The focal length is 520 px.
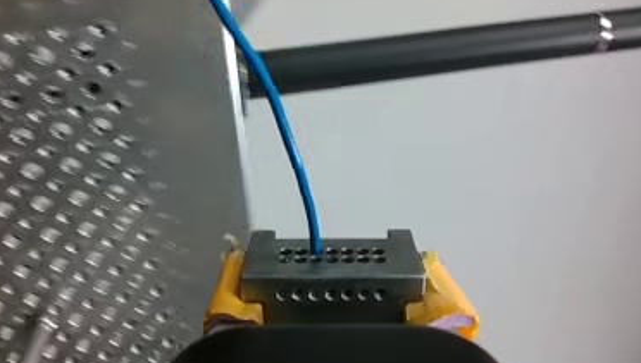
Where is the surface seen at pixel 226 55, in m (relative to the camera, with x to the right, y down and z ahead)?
(-0.051, -0.068, 0.285)

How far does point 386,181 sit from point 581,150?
1.516 ft

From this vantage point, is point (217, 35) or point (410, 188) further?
point (410, 188)

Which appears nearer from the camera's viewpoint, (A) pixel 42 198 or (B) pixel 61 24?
(B) pixel 61 24

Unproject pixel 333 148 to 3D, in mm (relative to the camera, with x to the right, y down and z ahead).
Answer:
(25, -62, 991)

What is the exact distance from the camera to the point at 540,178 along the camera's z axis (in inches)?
45.61

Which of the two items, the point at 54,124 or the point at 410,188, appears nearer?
the point at 54,124

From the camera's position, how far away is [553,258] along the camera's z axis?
125.4 centimetres

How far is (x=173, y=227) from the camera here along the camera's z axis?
12.30 inches

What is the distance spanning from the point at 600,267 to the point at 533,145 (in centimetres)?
41.8

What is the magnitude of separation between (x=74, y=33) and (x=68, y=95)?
3.2 centimetres

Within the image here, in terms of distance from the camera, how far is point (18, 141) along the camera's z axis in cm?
27.8

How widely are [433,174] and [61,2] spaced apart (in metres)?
0.910

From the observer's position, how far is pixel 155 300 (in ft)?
1.073

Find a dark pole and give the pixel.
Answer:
[472,49]

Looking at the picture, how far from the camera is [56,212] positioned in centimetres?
29.4

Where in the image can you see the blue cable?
(280, 123)

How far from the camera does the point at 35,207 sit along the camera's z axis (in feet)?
0.957

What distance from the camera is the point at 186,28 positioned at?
27.5cm
